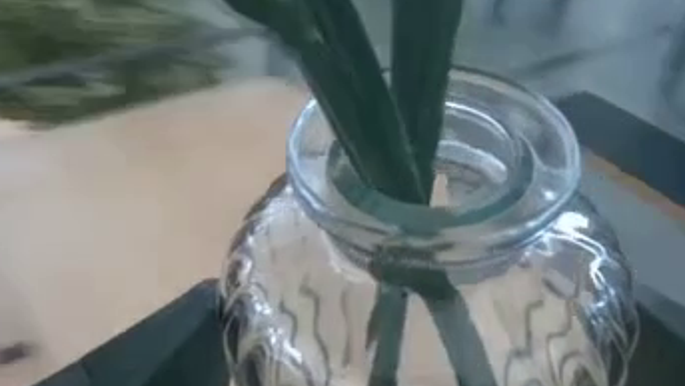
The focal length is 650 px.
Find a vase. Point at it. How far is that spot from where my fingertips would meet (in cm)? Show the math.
Where the fingertips would meet: pixel (411, 320), depth ≈ 10.9 cm
Vase: pixel (432, 325), depth ≈ 8.3 cm
Forward = object depth − fingertip depth = 8.3 − 10.9 = -2.6 cm
Right of the fingertips ≈ 0.0 cm
Down from the fingertips ≈ -0.4 cm
Straight-line distance = √(forward² + right² + down²) = √((-2.6)² + 0.0² + (-0.4)²) = 2.6 cm
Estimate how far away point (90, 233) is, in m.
0.490
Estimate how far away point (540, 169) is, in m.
0.090
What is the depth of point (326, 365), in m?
0.085
